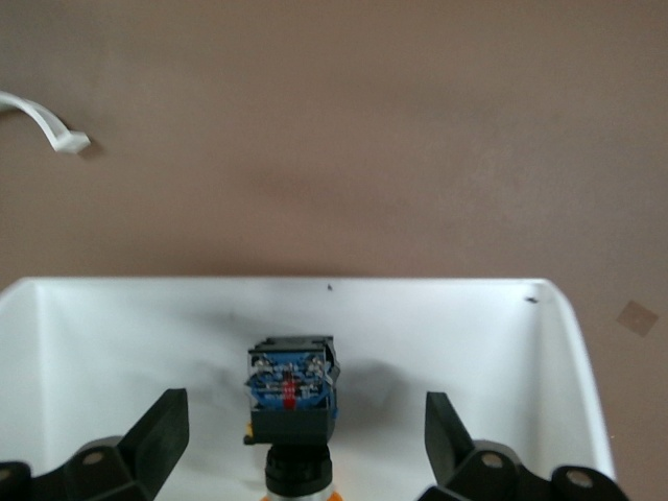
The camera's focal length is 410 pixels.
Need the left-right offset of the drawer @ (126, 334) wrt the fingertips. 4.3 inches to the left.
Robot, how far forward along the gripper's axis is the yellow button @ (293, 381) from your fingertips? 0.8 inches.
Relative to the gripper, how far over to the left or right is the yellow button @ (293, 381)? 0.3 inches to the left.
